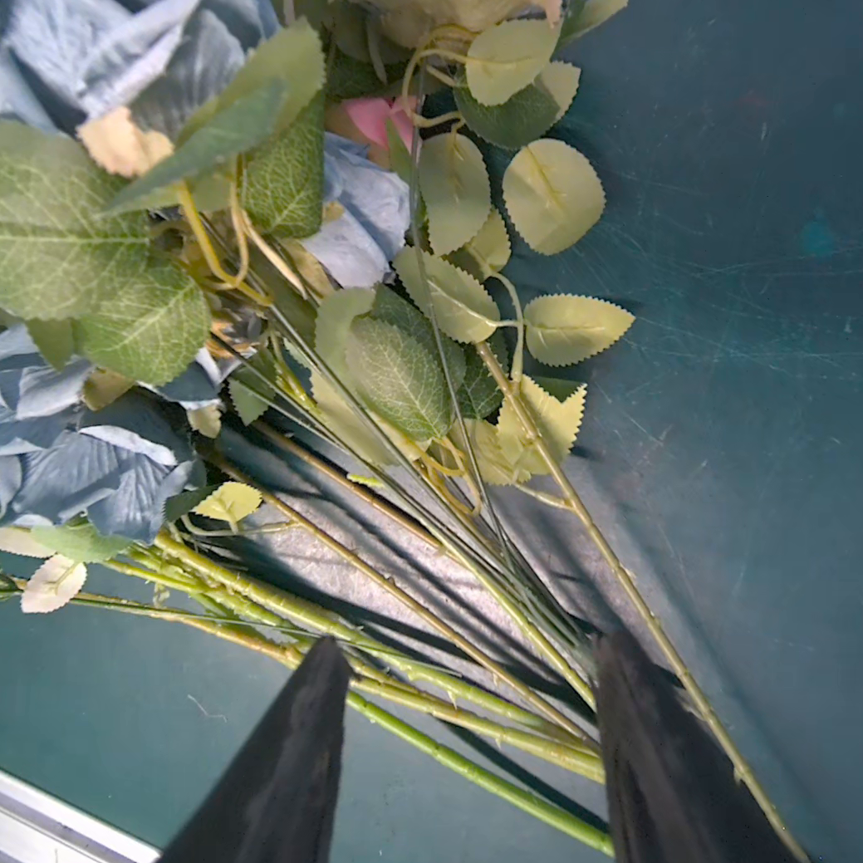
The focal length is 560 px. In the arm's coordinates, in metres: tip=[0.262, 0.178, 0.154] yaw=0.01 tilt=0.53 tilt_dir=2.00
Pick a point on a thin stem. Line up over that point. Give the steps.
Thin stem: at (535, 437)
Where the gripper would land: (539, 499)
Gap right in the picture ~ -0.001 m
Gap up in the picture ~ 0.025 m
Picture right, in the arm's axes = (cos(yaw), sin(yaw)) = (cos(0.01), sin(0.01)) = (1.000, 0.010)
Picture up, in the arm's axes = (-sin(yaw), cos(yaw)) = (-0.010, 1.000)
Move = gap right * picture right + gap up * picture up = -0.001 * (1.000, 0.010) + 0.025 * (-0.010, 1.000) = (-0.001, 0.025) m
New position = tip + move = (0.262, 0.178) + (-0.001, 0.025) = (0.261, 0.203) m
Distance to move = sqrt((-0.001)**2 + 0.025**2) = 0.025 m
Lined up before the move (within 0.02 m)? 0.025 >= 0.02, so no
